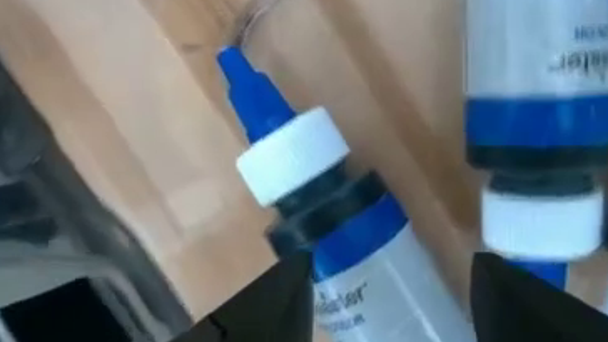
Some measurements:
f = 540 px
At what distance from the camera does point (x=241, y=27) appear? Measure in centimetres. A rough figure will do. Reply in plain English.
Answer:
16 centimeters from the camera.
Relative to the camera, is point (x=333, y=14) farther off than point (x=585, y=125)?
Answer:
yep
How far back from the lens is point (x=94, y=244)? Measure in centimetres. A rough figure will do. Reply in plain English.
Answer:
Maybe 19 centimeters.
What's the distance from my viewpoint to point (x=430, y=216)? Measure in centimetres. A rough figure will do. Reply in plain English.
Answer:
Roughly 16 centimeters.
How far off is point (x=241, y=27) from point (x=207, y=289)? Measure in centimetres. A rough figure will do. Reply in plain English.
Answer:
8 centimeters or so.
